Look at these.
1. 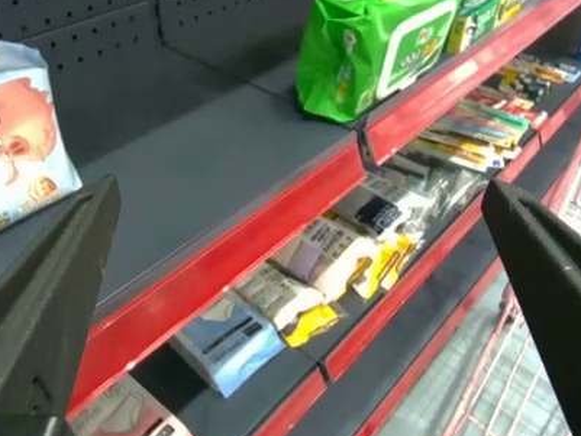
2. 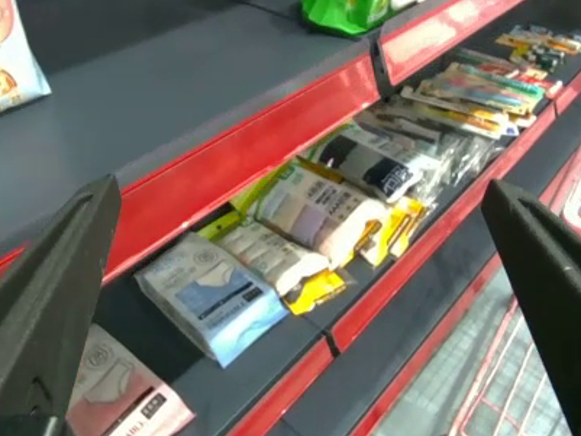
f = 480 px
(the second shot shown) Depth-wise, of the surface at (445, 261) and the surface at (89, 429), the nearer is the surface at (89, 429).
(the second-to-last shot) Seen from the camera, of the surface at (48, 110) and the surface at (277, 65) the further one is the surface at (277, 65).
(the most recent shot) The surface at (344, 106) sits 364 mm from the camera.
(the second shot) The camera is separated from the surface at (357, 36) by 384 mm.
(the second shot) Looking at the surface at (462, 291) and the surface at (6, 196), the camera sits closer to the surface at (6, 196).
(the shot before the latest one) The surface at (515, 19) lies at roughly 643 mm from the camera.
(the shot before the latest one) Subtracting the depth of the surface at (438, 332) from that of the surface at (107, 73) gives -653 mm.
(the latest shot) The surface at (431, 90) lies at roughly 1066 mm from the camera.
